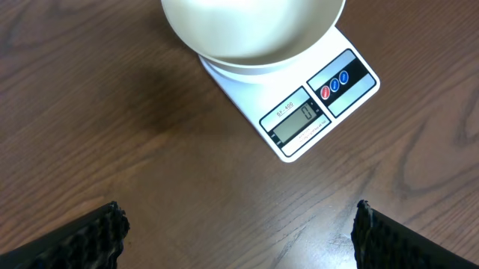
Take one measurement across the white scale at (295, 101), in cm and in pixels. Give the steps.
Real size ~ 15.3 cm
Edges: (242, 112), (339, 32)
Apparent size = sqrt((339 - 242)**2 + (112 - 32)**2) = 126 px
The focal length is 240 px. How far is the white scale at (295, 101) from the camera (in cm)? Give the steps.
Depth = focal length * real size / apparent size = 240 * 15.3 / 126 = 29.1 cm
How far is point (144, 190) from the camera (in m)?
0.299
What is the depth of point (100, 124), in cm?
31.3
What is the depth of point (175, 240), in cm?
28.9
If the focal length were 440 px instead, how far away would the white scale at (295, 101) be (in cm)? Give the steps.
Depth = focal length * real size / apparent size = 440 * 15.3 / 126 = 53.4 cm
